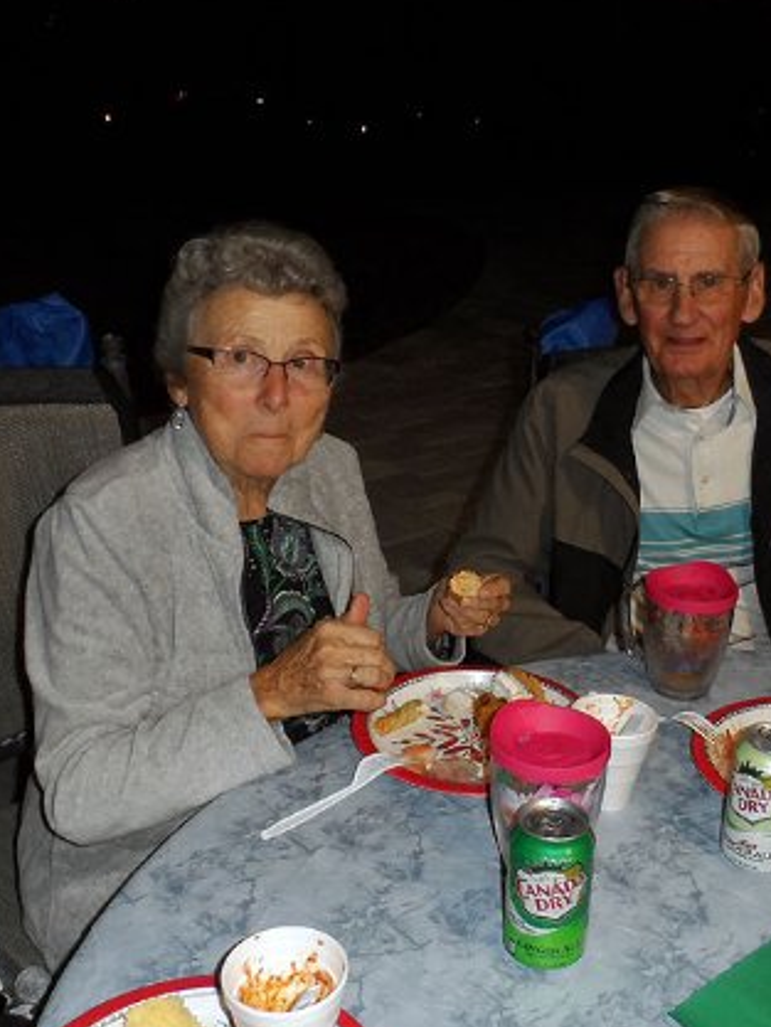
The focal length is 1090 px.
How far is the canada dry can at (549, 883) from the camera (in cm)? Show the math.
Edge pixels: (555, 795), (539, 970)
Actual span ≈ 13.6 cm
Span in pixels = √((555 - 539)² + (970 - 795)²) = 176 px
Distance = focal length × actual span / span in pixels = 1090 × 13.6 / 176 = 84.2 cm
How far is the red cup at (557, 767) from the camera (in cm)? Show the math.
Edge pixels: (504, 705), (504, 855)
Actual span ≈ 13.0 cm
Span in pixels = 855 - 705 = 150 px
Distance = focal length × actual span / span in pixels = 1090 × 13.0 / 150 = 94.5 cm
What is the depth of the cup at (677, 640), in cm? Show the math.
Edge pixels: (684, 563), (684, 700)
Actual span ≈ 15.8 cm
Span in pixels = 700 - 563 = 137 px
Distance = focal length × actual span / span in pixels = 1090 × 15.8 / 137 = 125.7 cm
